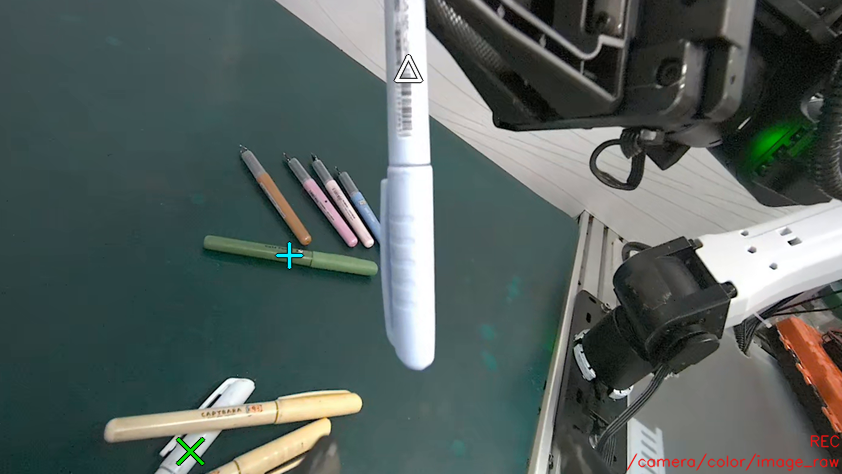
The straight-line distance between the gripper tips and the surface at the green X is 194 millimeters.
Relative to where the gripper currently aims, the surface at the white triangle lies 9 millimeters left and 75 millimeters up.
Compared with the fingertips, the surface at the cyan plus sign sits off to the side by 125 millimeters left.
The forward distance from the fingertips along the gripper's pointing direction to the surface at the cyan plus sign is 228 millimeters.
